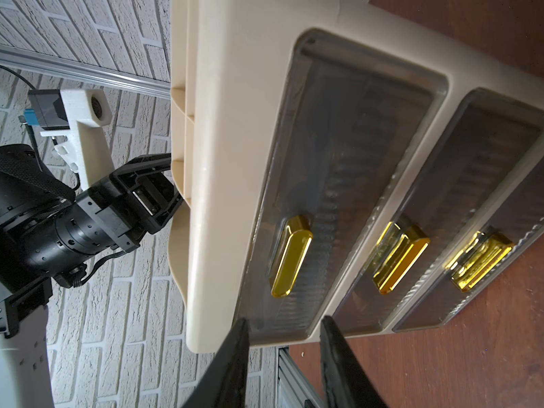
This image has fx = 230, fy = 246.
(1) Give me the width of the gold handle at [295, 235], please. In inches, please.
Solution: 0.6 in
